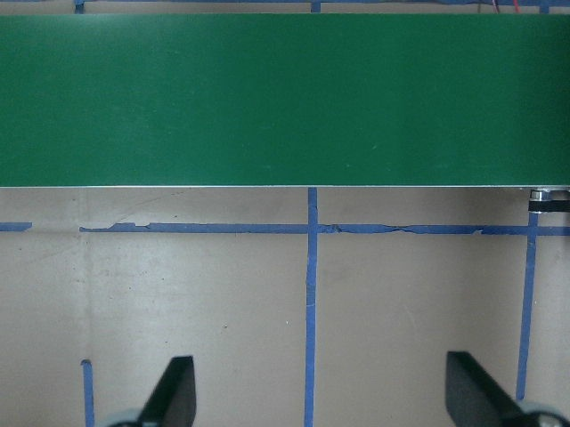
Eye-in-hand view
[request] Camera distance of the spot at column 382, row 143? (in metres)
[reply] 0.37 metres.
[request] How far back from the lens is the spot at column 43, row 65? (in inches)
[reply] 14 inches.
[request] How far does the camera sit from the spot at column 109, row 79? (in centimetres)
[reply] 36 centimetres.
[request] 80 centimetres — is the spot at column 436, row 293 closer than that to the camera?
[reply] Yes.
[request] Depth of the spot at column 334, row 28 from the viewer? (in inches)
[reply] 14 inches.
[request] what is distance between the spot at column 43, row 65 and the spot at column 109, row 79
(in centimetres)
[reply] 6 centimetres.
